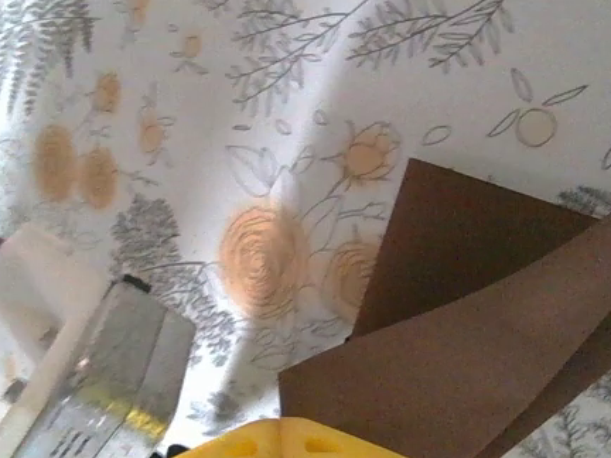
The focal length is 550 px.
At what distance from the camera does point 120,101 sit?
241 mm

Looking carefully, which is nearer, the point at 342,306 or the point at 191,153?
the point at 342,306

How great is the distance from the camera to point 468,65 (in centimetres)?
14.9

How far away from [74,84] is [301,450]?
0.785ft

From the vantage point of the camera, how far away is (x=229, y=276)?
0.204 m

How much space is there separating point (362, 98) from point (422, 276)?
56 mm

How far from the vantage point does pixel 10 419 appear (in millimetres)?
113

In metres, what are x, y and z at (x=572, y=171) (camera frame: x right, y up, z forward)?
(0.064, 0.014, 0.135)

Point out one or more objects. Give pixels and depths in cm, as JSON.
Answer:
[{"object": "sheet", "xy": [483, 337], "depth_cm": 13.4}]

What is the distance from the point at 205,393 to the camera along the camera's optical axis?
0.214m

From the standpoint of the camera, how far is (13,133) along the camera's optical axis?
11.91 inches

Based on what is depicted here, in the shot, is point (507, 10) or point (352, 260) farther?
point (352, 260)

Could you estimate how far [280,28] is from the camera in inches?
7.34

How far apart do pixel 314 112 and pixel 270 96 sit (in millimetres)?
20

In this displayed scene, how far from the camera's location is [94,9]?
0.825ft

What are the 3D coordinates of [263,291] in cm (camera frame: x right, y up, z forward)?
(-1.5, -2.2, 19.4)

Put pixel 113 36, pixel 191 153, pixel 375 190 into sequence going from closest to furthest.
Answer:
pixel 375 190, pixel 191 153, pixel 113 36

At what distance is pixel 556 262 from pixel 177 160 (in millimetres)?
147
